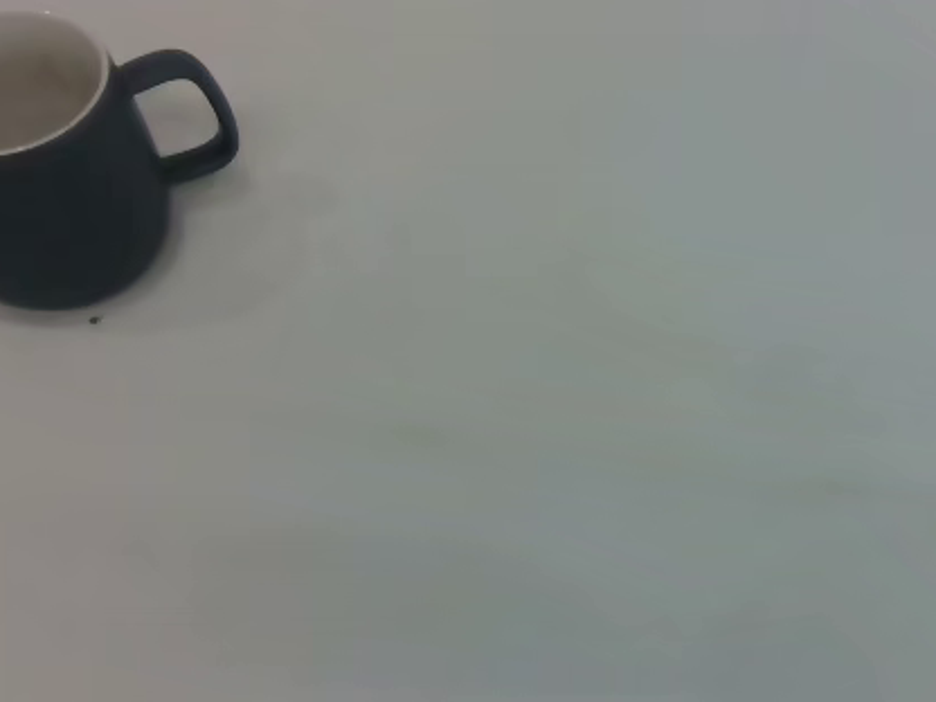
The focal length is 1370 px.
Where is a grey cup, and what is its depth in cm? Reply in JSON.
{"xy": [52, 158], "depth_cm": 48.7}
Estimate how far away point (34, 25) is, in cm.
51.5
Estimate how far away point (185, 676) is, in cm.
48.6
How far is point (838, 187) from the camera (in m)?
0.624
